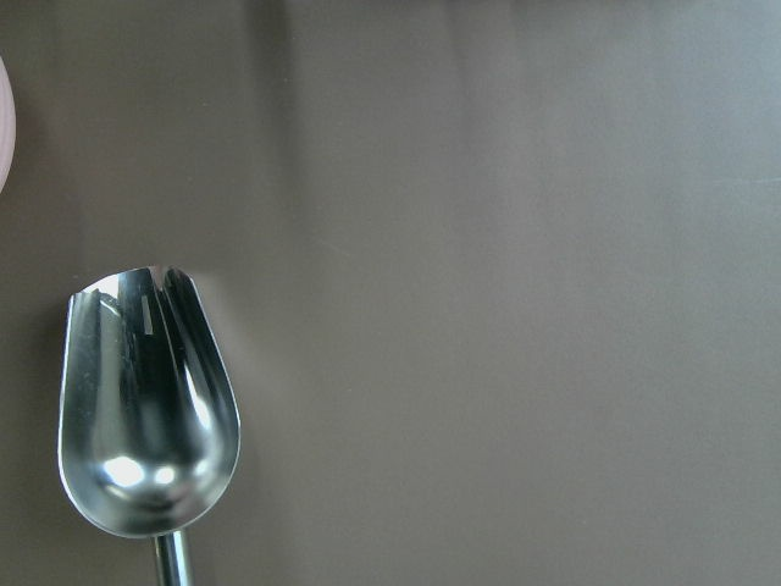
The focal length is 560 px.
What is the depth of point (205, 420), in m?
0.313
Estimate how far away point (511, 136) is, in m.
0.350
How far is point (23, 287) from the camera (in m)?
0.330
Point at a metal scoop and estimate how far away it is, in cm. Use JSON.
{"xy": [148, 404], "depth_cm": 31.2}
